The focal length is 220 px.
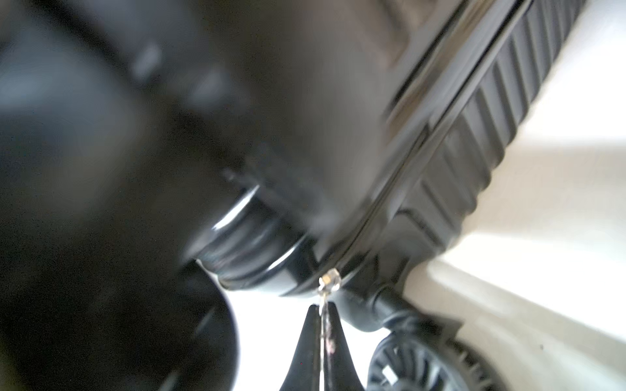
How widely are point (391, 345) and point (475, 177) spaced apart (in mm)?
118

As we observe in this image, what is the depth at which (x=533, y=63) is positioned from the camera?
0.146 m

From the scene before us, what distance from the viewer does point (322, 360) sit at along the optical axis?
6.6cm

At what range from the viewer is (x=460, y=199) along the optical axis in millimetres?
152

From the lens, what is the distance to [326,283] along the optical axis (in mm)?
104

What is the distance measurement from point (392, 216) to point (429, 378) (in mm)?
81

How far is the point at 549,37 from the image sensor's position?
148mm

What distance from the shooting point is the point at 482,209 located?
15.9cm

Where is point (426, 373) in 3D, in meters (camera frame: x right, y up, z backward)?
(0.060, -0.090, -0.117)

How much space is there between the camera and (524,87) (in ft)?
0.493

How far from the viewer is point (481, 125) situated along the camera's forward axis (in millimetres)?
135

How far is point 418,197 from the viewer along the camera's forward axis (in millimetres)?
130

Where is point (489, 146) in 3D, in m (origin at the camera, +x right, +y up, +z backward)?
(0.119, 0.030, -0.149)

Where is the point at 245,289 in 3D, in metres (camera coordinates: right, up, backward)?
(-0.033, -0.043, -0.105)

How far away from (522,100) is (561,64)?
0.194 ft
